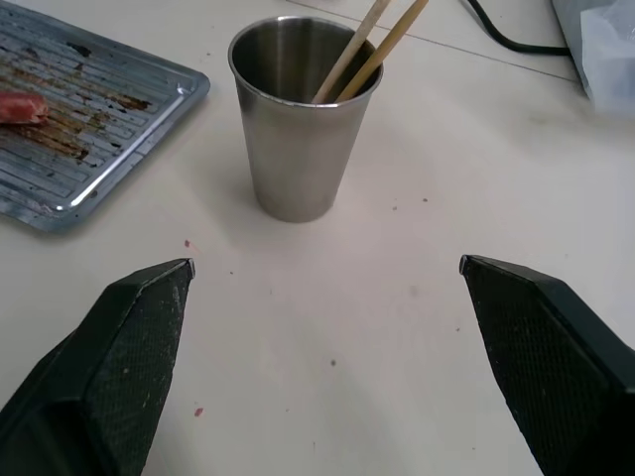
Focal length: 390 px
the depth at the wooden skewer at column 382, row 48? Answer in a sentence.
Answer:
The distance from the camera to the wooden skewer at column 382, row 48 comes out to 17.8 cm.
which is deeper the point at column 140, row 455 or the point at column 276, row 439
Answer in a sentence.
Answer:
Between the point at column 140, row 455 and the point at column 276, row 439, the more distant from the lens is the point at column 276, row 439.
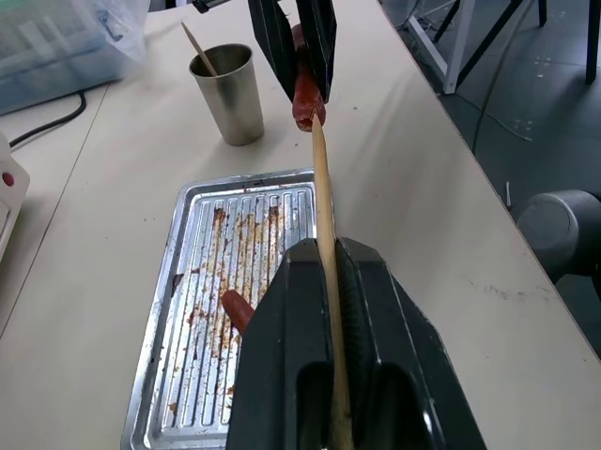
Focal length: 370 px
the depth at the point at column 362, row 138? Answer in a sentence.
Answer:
The distance from the camera to the point at column 362, row 138 comes out to 36.8 cm.
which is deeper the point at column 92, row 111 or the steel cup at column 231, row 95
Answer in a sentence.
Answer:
Between the point at column 92, row 111 and the steel cup at column 231, row 95, the more distant from the lens is the point at column 92, row 111.
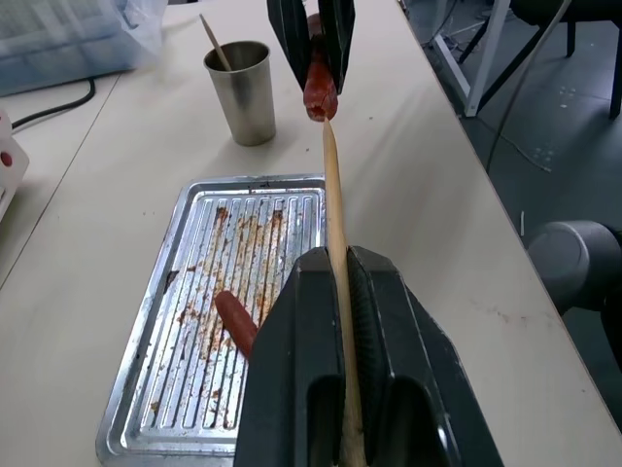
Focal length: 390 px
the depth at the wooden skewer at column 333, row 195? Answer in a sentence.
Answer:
The distance from the camera to the wooden skewer at column 333, row 195 comes out to 12.0 cm.
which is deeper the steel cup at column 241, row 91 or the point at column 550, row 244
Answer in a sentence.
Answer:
Between the steel cup at column 241, row 91 and the point at column 550, row 244, the more distant from the lens is the point at column 550, row 244.
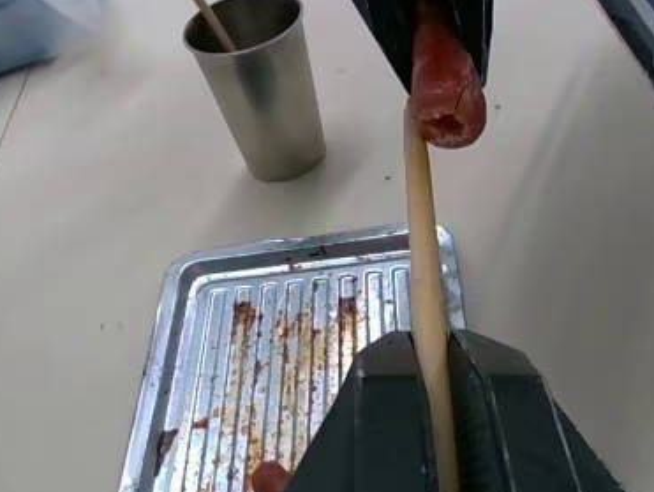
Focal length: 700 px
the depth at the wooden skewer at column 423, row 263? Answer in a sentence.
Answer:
The distance from the camera to the wooden skewer at column 423, row 263 comes out to 11.0 cm.
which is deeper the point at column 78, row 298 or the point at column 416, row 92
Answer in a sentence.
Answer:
Between the point at column 78, row 298 and the point at column 416, row 92, the more distant from the lens is the point at column 78, row 298.
